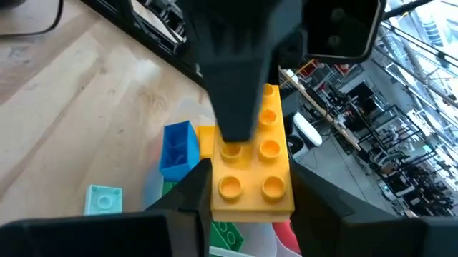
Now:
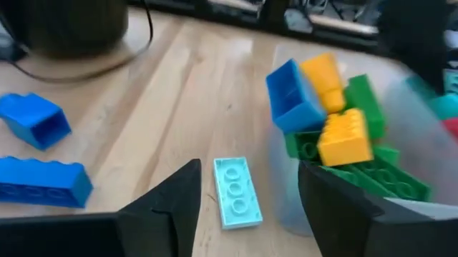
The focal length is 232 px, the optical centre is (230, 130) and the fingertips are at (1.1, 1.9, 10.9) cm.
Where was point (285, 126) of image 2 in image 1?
[167, 176]
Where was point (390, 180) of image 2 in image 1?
[224, 230]
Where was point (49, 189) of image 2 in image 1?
out of view
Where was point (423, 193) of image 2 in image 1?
[239, 242]
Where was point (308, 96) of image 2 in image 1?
[191, 157]
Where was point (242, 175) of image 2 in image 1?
[114, 206]
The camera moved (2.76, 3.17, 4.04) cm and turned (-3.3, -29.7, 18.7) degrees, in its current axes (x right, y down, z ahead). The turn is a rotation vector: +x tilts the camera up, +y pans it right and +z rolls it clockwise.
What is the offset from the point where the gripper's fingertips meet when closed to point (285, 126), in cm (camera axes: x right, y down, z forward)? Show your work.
Match in image 1: (167, 176)
Lens distortion: small
Corrected for the turn = (167, 176) rotated by (3.3, 29.7, -18.7) degrees = (304, 160)
Disparity in y = 160 − 126 = 34 px
Pixels from centre = 160 − 130 = 30 px
Depth = (focal length × move down − pixels from centre × move ahead) / disparity = (232 × 3.17 − 30 × 4.04) / 34 = (735.44 − 121.2) / 34 = 614.24 / 34 = 18.1 cm
Right of the camera = (x − centre x) × depth / focal length = (285 − 230) × 18.1 / 232 = 4.3 cm
Down from the camera = (y − centre y) × depth / focal length = (126 − 130) × 18.1 / 232 = -0.3 cm
Offset = (right, down, depth) − fingertips = (4.3, -0.3, 18.1) − (1.1, 1.9, 10.9) = (3.2, -2.2, 7.2) cm
Is that point where the fingertips would close? no
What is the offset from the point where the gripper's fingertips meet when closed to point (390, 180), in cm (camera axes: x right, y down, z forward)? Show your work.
Match in image 1: (224, 230)
Lens distortion: small
Corrected for the turn = (224, 230) rotated by (3.3, 29.7, -18.7) degrees = (389, 205)
Disparity in y = 205 − 180 = 25 px
Pixels from centre = 205 − 130 = 75 px
Depth = (focal length × move down − pixels from centre × move ahead) / disparity = (232 × 3.17 − 75 × 4.04) / 25 = (735.44 − 303) / 25 = 432.44 / 25 = 17.3 cm
Right of the camera ≈ 12.1 cm
Down from the camera ≈ 3.9 cm
Offset = (right, down, depth) − fingertips = (12.1, 3.9, 17.3) − (1.1, 1.9, 10.9) = (11.0, 2.0, 6.4) cm
Is that point where the fingertips would close? no
